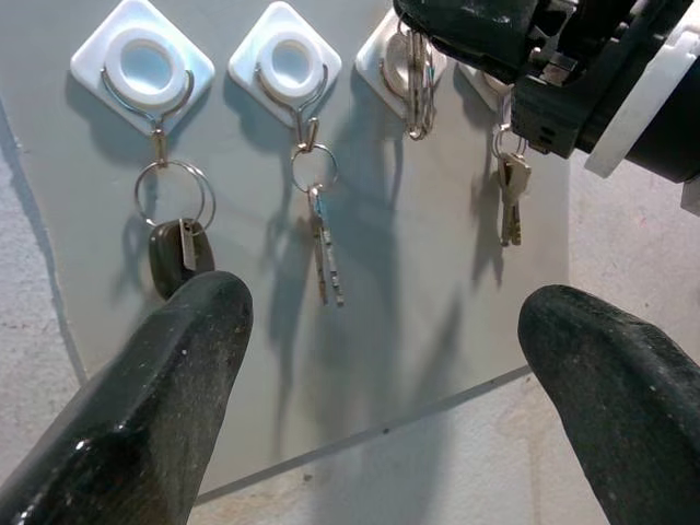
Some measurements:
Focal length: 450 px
**Are the camera and the spot at pixel x=580, y=350 less than 20 centimeters apart?**
yes

**How far back from the lens is the spot at pixel x=224, y=166 (centimetres)? Use a full sentence.**
The image puts the spot at pixel x=224, y=166 at a depth of 20.2 centimeters.

**Quick one: depth of the spot at pixel x=303, y=132 (centimetres)? Use a full sentence.**
Relative to the camera, the spot at pixel x=303, y=132 sits at a depth of 21.3 centimeters.

**Which of the spot at pixel x=193, y=313 or the spot at pixel x=336, y=422 is the shorter distance from the camera? Use a full sentence.**
Of the spot at pixel x=193, y=313 and the spot at pixel x=336, y=422, the one in front from the camera's view is the spot at pixel x=193, y=313.

**closer one? the spot at pixel x=88, y=387 / the spot at pixel x=416, y=147
Use a full sentence.**
Between the spot at pixel x=88, y=387 and the spot at pixel x=416, y=147, the lens is nearest to the spot at pixel x=88, y=387.

**Between the spot at pixel x=88, y=387 and the spot at pixel x=224, y=166, what's the distance (centimetres)? Use a full sentence.**
A straight line from the spot at pixel x=88, y=387 to the spot at pixel x=224, y=166 would be 15.1 centimeters long.

**Report the point-to-point distance between the spot at pixel x=303, y=132 and the spot at pixel x=416, y=147. Give it in centimetres. Use a full sentence.**
Between the spot at pixel x=303, y=132 and the spot at pixel x=416, y=147, the distance is 6.5 centimeters.

